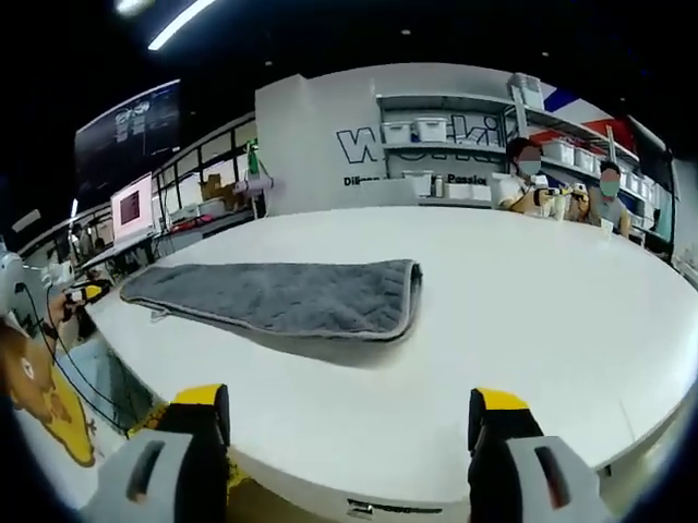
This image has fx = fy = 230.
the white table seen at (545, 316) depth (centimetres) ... 20
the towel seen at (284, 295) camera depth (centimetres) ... 28
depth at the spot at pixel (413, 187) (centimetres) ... 166
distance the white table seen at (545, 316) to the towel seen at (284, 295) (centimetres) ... 33
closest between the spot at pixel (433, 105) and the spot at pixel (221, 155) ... spot at pixel (433, 105)
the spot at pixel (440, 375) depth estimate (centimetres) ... 16
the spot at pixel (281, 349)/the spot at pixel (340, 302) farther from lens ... spot at pixel (340, 302)
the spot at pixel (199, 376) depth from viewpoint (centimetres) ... 17
